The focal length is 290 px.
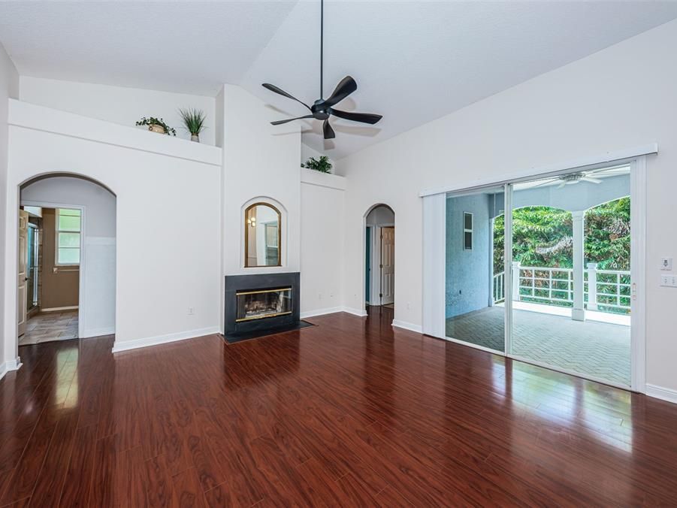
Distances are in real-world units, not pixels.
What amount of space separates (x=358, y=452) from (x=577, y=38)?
440 cm

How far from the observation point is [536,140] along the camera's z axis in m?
3.49

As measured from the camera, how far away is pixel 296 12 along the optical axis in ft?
11.3

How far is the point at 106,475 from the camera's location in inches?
73.2

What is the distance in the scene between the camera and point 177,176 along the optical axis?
15.0ft

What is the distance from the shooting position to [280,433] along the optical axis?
2254mm

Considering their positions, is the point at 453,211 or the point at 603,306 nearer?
the point at 603,306

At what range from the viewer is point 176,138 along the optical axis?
180 inches

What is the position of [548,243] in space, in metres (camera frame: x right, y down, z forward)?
(2.62, -0.12, 3.51)

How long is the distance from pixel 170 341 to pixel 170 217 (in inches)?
74.0

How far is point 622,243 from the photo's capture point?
297 centimetres

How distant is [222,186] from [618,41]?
5.32 meters

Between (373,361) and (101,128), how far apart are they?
186 inches

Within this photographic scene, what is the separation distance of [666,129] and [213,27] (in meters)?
4.94

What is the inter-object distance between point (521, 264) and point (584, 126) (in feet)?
5.58

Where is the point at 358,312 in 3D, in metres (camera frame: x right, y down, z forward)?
(0.44, 1.28, 6.28)

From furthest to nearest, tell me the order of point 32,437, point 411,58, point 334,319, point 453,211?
point 334,319 > point 453,211 > point 411,58 > point 32,437

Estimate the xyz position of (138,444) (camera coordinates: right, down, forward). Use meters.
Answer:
(-1.43, 1.37, 2.15)

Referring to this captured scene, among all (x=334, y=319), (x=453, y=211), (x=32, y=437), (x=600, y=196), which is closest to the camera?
(x=32, y=437)

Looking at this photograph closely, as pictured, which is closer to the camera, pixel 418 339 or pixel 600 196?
pixel 600 196

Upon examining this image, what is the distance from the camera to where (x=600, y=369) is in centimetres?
307

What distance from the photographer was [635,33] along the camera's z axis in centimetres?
274

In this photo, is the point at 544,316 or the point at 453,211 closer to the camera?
the point at 544,316
